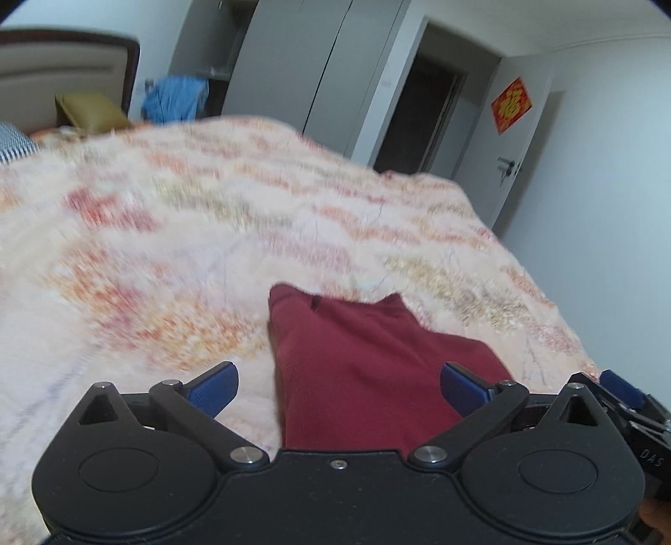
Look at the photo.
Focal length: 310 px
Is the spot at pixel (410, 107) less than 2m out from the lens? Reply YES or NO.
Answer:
NO
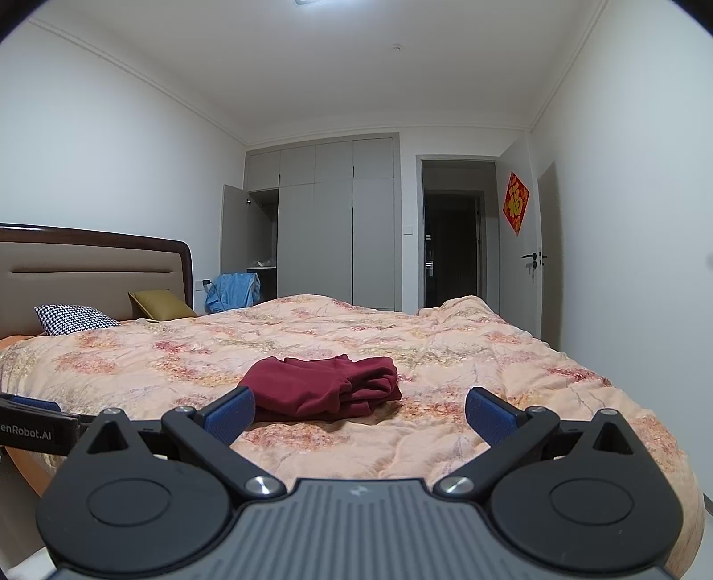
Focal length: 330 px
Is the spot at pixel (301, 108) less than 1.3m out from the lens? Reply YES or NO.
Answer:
NO
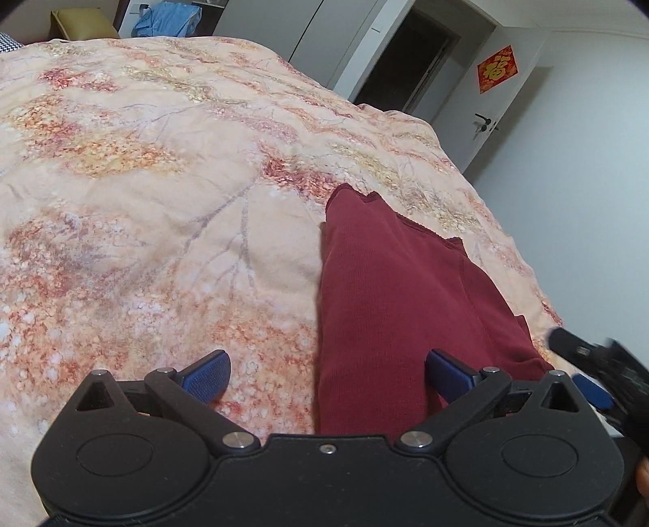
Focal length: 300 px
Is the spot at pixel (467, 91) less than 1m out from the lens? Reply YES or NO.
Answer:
NO
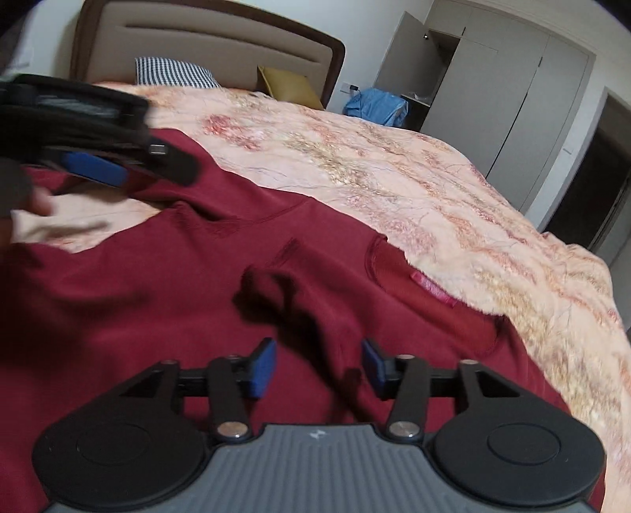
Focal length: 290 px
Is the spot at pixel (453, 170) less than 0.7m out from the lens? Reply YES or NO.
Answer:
NO
